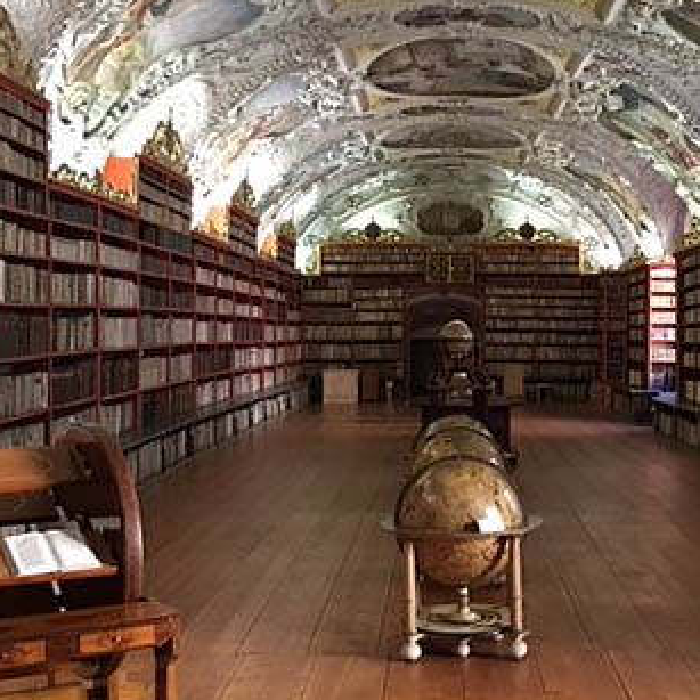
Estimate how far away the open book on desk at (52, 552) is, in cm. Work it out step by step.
Endpoints: (4, 556), (93, 550)
True size ≈ 33.6 cm
Size in the image = sqrt((93 - 4)^2 + (556 - 550)^2) = 89 px
Focal length ≈ 1200 px
Distance = focal length * true size / size in the image = 1200 * 33.6 / 89 = 453.0 cm
